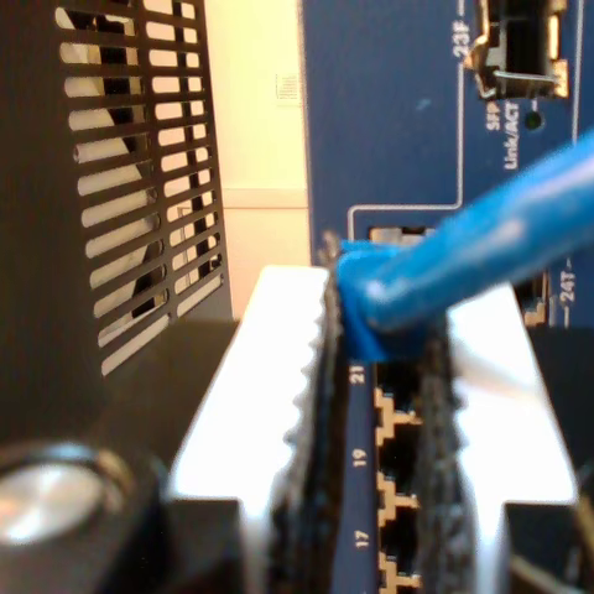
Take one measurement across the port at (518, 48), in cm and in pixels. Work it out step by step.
Real size ~ 1.2 cm
Opposite edges: (470, 50), (559, 48)
Size in the image = sqrt((559 - 470)**2 + (50 - 48)**2) = 89 px
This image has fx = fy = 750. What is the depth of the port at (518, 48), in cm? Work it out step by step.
Distance = focal length * real size / size in the image = 750 * 1.2 / 89 = 10.1 cm
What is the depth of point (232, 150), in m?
2.13
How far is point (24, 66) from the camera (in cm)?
30.8
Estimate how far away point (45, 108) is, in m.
0.32
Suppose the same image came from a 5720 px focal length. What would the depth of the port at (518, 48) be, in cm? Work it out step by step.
Distance = focal length * real size / size in the image = 5720 * 1.2 / 89 = 77.1 cm
